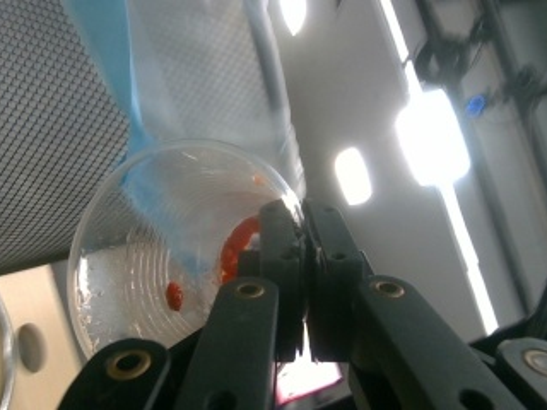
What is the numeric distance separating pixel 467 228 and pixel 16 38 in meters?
2.544

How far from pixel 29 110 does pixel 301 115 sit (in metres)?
2.892

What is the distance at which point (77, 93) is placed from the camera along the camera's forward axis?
0.183m

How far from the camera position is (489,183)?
7.201 feet

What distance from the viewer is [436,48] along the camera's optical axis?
6.864 ft

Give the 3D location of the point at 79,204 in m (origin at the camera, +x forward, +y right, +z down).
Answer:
(0.215, -0.115, -0.001)

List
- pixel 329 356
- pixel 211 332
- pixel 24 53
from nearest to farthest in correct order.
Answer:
1. pixel 211 332
2. pixel 329 356
3. pixel 24 53

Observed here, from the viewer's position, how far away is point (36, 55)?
0.563 feet

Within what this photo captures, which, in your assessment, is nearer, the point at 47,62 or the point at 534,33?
the point at 47,62

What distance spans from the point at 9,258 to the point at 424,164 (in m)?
2.472

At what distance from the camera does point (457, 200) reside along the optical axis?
7.663 feet

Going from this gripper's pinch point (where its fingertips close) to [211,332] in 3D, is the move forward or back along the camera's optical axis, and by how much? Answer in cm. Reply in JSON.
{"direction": "back", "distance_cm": 5.4}

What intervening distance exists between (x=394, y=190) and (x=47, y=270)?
2.530 m

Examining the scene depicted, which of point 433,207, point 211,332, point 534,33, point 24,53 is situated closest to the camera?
point 211,332

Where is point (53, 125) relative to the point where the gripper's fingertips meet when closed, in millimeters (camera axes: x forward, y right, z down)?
(71, -116, -47)

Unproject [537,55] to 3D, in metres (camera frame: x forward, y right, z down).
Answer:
(1.937, 1.352, -0.767)

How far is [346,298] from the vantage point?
0.077 metres

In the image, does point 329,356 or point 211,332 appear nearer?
point 211,332

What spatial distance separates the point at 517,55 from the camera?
2.001 metres

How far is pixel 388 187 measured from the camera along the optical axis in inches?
107.15

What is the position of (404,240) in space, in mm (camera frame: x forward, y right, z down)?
(2751, 954, 256)

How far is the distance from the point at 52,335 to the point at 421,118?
2376 mm

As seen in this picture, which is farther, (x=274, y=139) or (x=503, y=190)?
(x=503, y=190)

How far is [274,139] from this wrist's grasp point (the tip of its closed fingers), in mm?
85

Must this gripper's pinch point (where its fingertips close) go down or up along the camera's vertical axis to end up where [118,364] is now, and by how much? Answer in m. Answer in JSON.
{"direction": "down", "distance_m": 0.017}

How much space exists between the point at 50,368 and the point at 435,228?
252.4 cm

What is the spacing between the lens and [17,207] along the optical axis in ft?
0.668
